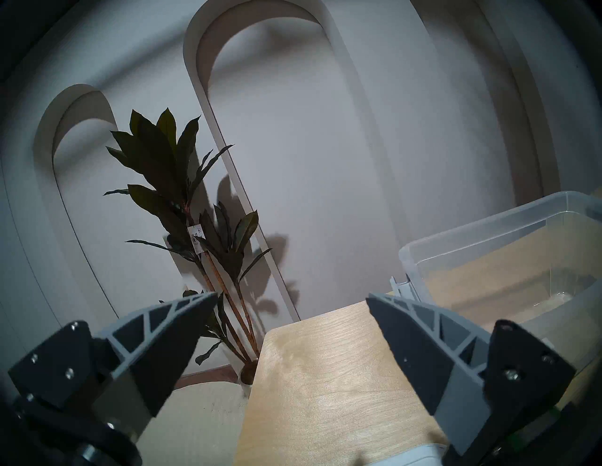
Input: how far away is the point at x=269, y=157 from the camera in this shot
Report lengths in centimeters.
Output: It's 133.3 centimeters away.
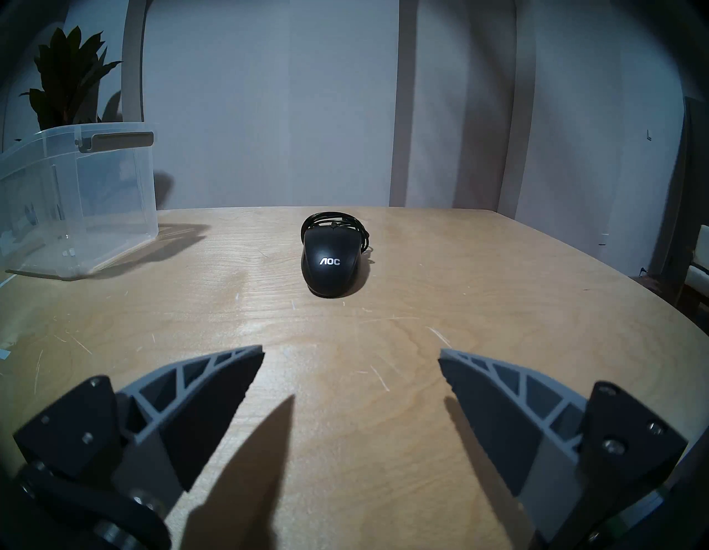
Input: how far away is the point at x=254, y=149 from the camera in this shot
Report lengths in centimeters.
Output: It's 135.9 centimeters away.
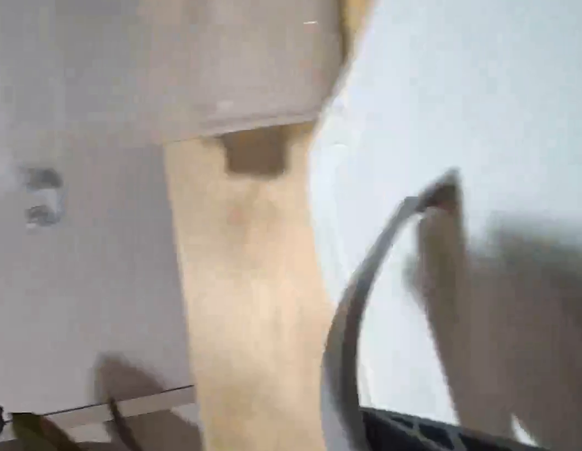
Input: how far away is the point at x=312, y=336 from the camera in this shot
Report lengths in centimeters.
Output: It's 31.3 centimeters away.
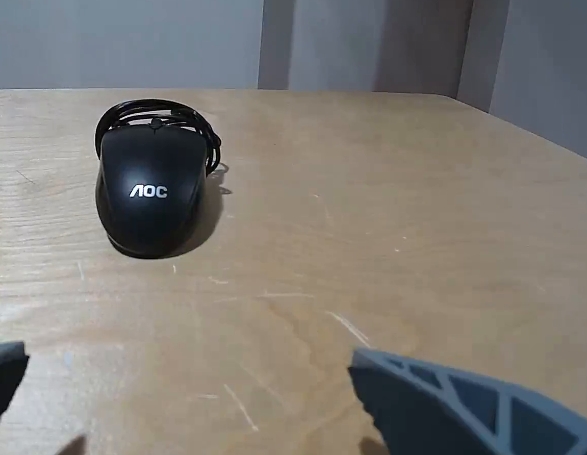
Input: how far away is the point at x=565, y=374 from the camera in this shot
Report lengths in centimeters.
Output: It's 18.8 centimeters away.
